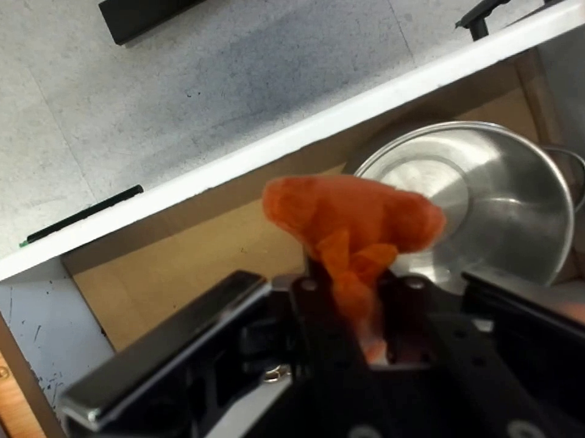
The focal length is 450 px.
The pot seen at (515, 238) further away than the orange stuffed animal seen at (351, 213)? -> yes
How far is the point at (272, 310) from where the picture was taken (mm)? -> approximately 123 mm
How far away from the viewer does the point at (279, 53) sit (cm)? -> approximately 74.0 cm
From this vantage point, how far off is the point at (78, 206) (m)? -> approximately 0.824 m
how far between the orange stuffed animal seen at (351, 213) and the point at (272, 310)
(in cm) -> approximately 4.4 cm
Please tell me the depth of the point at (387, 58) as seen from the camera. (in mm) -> approximately 726 mm
